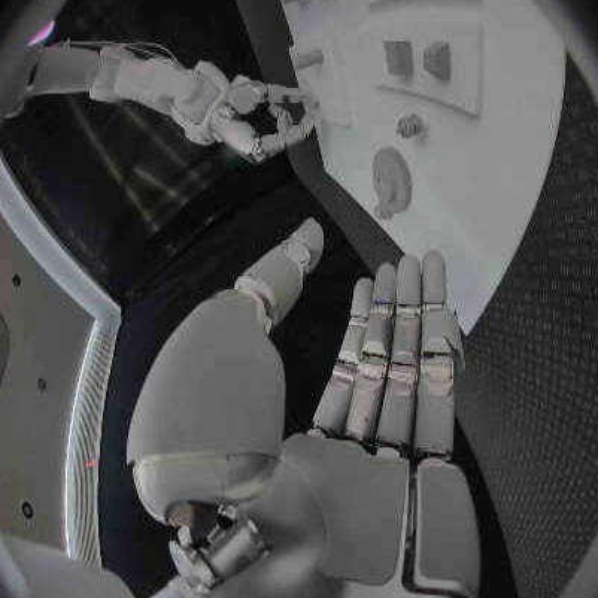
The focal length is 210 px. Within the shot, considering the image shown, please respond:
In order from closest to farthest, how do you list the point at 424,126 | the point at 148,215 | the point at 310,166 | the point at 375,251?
the point at 424,126 → the point at 375,251 → the point at 310,166 → the point at 148,215

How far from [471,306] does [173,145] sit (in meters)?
1.982

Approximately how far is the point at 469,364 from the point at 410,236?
149mm

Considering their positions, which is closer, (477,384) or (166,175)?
(477,384)

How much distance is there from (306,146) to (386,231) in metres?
0.322

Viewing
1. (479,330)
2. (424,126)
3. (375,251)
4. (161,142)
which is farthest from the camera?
(161,142)

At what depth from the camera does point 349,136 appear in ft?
0.842

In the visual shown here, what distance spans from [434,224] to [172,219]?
2.068 metres

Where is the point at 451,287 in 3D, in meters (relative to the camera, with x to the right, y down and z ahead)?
(0.165, -0.013, 0.181)

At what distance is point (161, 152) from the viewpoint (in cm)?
130.3

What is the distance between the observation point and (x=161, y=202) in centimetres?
152.3

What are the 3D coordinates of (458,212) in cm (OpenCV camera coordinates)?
(13.7, -6.3, 13.6)

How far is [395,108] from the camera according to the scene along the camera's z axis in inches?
5.89

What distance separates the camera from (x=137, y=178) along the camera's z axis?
51.72 inches

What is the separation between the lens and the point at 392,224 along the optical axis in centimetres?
25.8

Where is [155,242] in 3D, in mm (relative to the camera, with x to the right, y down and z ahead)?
(-1385, -464, 1643)

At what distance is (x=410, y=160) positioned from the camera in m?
0.167

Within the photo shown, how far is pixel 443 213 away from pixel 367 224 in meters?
0.196

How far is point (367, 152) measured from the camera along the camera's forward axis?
0.237 metres

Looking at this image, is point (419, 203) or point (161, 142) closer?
point (419, 203)

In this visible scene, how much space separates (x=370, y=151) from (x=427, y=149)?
101mm

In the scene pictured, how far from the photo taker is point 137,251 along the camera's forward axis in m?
1.628

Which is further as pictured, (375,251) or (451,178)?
(375,251)
